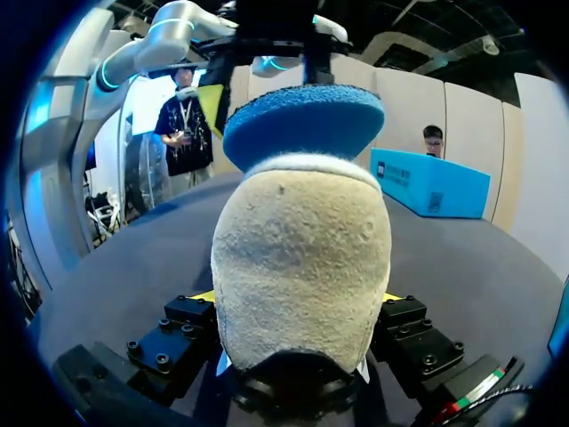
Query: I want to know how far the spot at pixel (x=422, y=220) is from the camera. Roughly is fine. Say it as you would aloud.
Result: three hundred fifty millimetres
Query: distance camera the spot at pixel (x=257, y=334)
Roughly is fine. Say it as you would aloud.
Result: fifty-four millimetres
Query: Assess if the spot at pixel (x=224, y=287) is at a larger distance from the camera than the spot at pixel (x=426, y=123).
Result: no
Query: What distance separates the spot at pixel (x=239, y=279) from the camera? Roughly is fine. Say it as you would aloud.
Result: fifty-eight millimetres
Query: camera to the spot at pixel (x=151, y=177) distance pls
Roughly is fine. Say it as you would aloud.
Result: one thousand seven hundred twenty-seven millimetres
